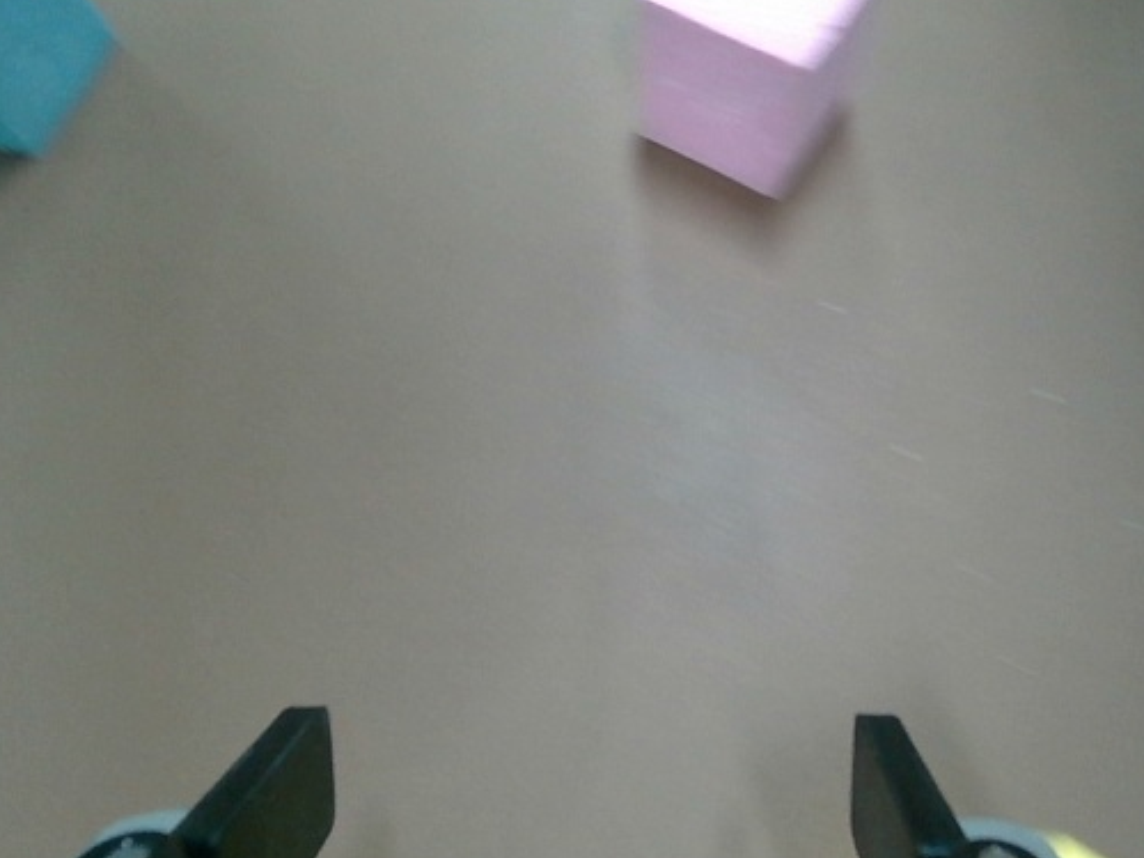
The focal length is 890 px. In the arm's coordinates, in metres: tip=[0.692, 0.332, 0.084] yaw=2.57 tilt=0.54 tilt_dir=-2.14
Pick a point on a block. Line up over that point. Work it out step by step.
Block: at (757, 5)
Where the gripper would land: (619, 757)
Offset right in the image: about 0.046 m
Offset up in the image: about 0.214 m
Image right, in the arm's axes = (cos(yaw), sin(yaw)) = (cos(2.57), sin(2.57)) = (-0.841, 0.541)
Image up, in the arm's axes = (-sin(yaw), cos(yaw)) = (-0.541, -0.841)
Move = offset right * image right + offset up * image up = 0.046 * (-0.841, 0.541) + 0.214 * (-0.541, -0.841) = (-0.154, -0.155) m
New position = tip + move = (0.692, 0.332) + (-0.154, -0.155) = (0.538, 0.177) m
Length of the move = sqrt((-0.154)^2 + (-0.155)^2) = 0.218 m
Lined up before the move (within 0.02 m)? 0.218 >= 0.02, so no
